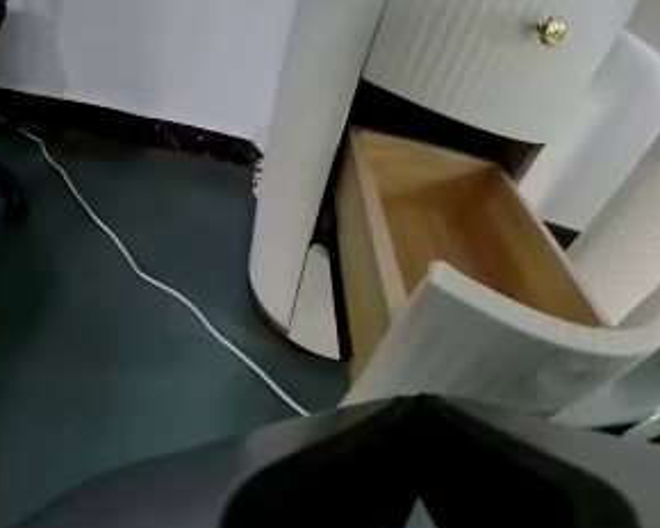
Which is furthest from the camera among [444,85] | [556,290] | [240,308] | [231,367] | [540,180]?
[540,180]

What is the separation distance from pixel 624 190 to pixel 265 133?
0.877m

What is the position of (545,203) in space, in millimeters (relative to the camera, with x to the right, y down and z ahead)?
(653, -182, 901)

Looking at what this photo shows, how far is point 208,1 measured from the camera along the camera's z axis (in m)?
0.613

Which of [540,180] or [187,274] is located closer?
[187,274]

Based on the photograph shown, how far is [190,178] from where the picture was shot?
32.23 inches

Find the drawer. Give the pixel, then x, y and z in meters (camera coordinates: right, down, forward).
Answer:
(447, 233), at (0.156, -0.041, 0.438)

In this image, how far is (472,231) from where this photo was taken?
43.4 cm

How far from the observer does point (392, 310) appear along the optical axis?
0.667 feet

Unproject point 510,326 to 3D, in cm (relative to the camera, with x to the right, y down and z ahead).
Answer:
(7.5, 2.8, 13.0)

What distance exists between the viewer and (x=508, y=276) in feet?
1.187

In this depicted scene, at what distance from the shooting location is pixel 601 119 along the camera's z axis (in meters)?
0.686

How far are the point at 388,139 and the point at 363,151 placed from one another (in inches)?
2.38

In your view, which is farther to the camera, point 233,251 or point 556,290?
point 233,251

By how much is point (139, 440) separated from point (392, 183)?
1.638ft

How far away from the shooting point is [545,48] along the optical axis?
8.47 inches

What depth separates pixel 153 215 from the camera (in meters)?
0.720

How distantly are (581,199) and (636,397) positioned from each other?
0.618 meters
